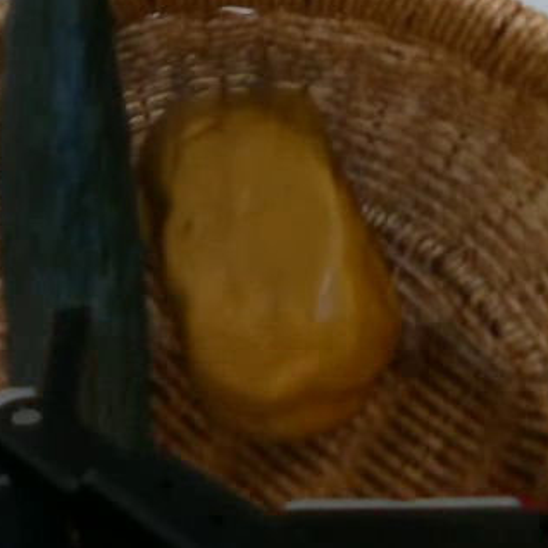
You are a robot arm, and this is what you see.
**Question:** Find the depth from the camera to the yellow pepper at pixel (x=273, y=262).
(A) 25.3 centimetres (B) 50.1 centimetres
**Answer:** (A)

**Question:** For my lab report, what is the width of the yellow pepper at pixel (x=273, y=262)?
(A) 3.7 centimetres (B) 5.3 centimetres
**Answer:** (B)

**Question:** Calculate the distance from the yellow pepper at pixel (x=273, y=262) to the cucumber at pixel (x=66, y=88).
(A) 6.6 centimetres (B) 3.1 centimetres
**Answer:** (A)

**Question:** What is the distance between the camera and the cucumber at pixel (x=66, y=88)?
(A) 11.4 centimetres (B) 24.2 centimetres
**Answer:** (B)

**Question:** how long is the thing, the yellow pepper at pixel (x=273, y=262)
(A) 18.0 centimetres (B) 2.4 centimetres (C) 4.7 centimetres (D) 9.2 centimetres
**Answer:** (D)

